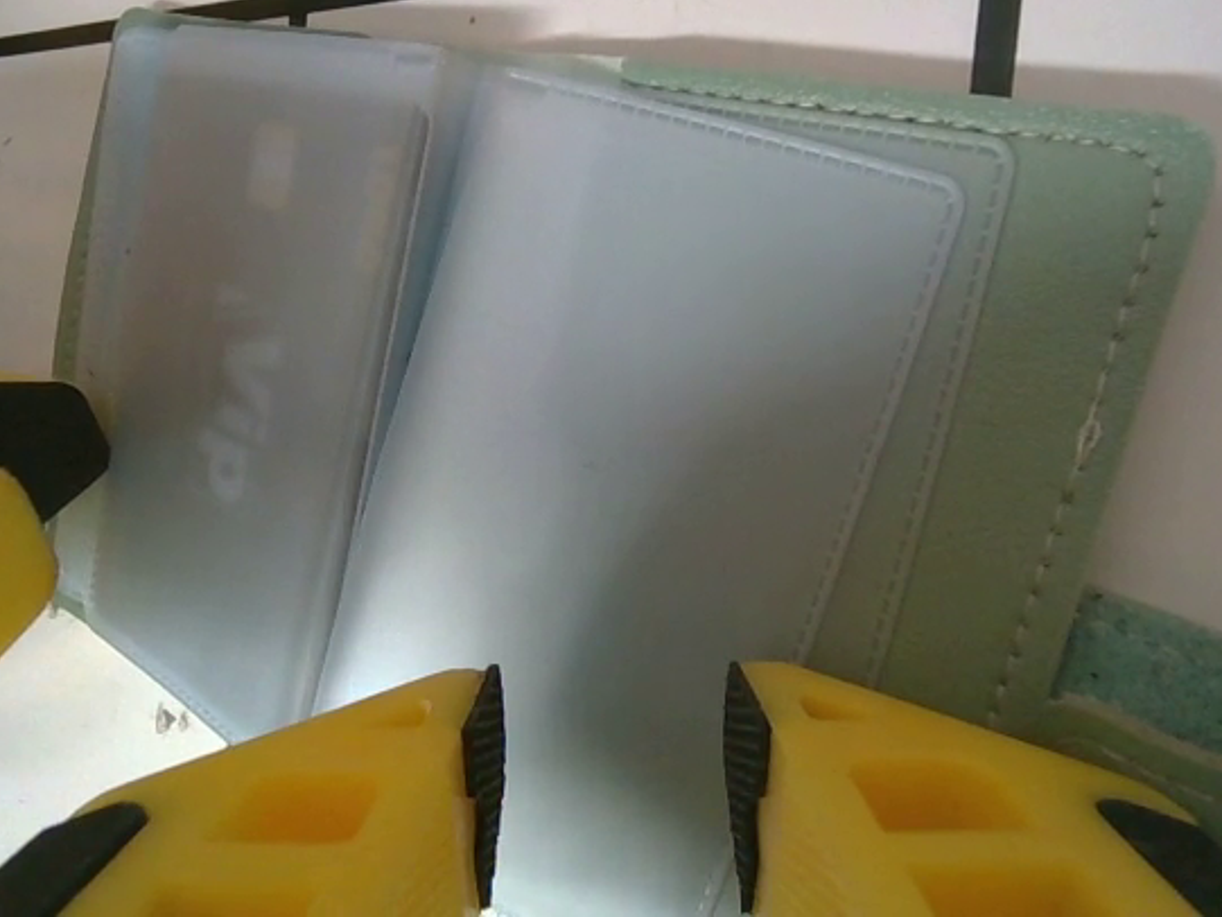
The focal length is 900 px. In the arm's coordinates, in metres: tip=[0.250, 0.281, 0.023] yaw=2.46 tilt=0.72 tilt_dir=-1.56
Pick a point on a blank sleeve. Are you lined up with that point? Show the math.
Blank sleeve: pixel (665, 443)
Where the gripper would land if it went straight down: (633, 703)
Gap right in the picture ≈ 0.006 m
Gap up in the picture ≈ 0.028 m
Picture right, in the arm's axes = (cos(yaw), sin(yaw)) = (cos(2.46), sin(2.46)) = (-0.777, 0.630)
Picture up, in the arm's axes = (-sin(yaw), cos(yaw)) = (-0.630, -0.777)
Move = gap right × picture right + gap up × picture up = 0.006 × (-0.777, 0.630) + 0.028 × (-0.630, -0.777) = (-0.022, -0.018) m
Target = tip + move = (0.250, 0.281) + (-0.022, -0.018) = (0.228, 0.263) m
Length of the move = √((-0.022)² + (-0.018)²) = 0.028 m
Lined up (within 0.02 m)? 0.028 ≥ 0.02, so no
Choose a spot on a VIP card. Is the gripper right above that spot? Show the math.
VIP card: pixel (269, 330)
Where the gripper would land if it went straight down: (633, 703)
Gap right in the picture ≈ -0.052 m
Gap up in the picture ≈ 0.044 m
Picture right, in the arm's axes = (cos(yaw), sin(yaw)) = (cos(2.46), sin(2.46)) = (-0.777, 0.630)
Picture up, in the arm's axes = (-sin(yaw), cos(yaw)) = (-0.630, -0.777)
Move = gap right × picture right + gap up × picture up = -0.052 × (-0.777, 0.630) + 0.044 × (-0.630, -0.777) = (0.013, -0.067) m
Target = tip + move = (0.250, 0.281) + (0.013, -0.067) = (0.263, 0.214) m
Length of the move = √(0.013² + (-0.067)²) = 0.068 m
Lined up (within 0.02 m)? 0.068 ≥ 0.02, so no
